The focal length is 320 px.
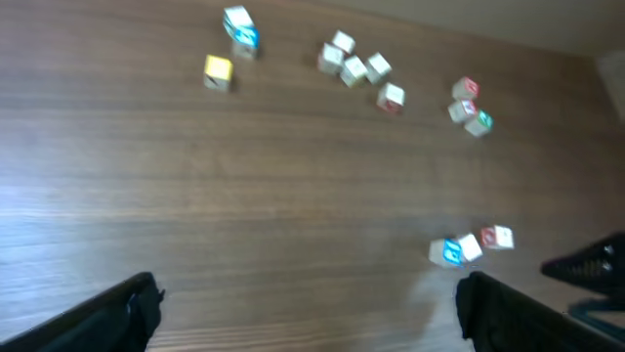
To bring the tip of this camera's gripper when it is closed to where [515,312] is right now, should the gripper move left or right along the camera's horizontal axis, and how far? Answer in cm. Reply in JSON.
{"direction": "right", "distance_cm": 4.7}

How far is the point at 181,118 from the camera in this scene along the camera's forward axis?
418 mm

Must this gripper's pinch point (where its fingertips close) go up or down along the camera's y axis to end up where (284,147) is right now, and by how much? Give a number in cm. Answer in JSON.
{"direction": "up", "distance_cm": 7.6}

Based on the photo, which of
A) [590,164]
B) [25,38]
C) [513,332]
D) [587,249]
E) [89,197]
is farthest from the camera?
[590,164]

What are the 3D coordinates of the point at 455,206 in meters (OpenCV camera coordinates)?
(0.230, 0.048, 0.511)

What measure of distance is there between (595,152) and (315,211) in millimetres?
664

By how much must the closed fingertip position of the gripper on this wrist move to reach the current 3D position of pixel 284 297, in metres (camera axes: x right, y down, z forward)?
(-0.034, 0.113, 0.289)

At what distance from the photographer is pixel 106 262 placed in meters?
0.340

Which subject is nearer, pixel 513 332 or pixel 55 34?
pixel 513 332

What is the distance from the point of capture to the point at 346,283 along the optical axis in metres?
0.414

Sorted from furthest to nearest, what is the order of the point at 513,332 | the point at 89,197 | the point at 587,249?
the point at 89,197 → the point at 587,249 → the point at 513,332

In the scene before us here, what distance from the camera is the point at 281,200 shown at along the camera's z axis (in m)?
0.424

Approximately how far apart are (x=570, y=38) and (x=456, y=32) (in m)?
0.298

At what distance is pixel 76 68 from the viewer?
39.8 cm

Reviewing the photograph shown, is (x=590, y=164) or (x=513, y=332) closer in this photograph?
(x=513, y=332)

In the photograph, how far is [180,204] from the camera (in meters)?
0.383

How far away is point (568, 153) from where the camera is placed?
650 mm

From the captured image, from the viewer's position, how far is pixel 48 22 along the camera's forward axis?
1.333 ft

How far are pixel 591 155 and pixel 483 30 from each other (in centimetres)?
35.2

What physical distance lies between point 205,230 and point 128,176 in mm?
111

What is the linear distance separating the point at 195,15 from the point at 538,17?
67.5 cm

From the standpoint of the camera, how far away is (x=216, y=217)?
15.39 inches

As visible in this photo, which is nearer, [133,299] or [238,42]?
[133,299]

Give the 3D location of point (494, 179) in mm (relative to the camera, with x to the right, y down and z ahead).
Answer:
(322, 4, 558)

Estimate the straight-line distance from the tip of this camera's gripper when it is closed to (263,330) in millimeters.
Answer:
312

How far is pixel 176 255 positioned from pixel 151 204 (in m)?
0.067

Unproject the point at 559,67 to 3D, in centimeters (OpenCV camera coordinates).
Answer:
(58.6, -25.9, 74.6)
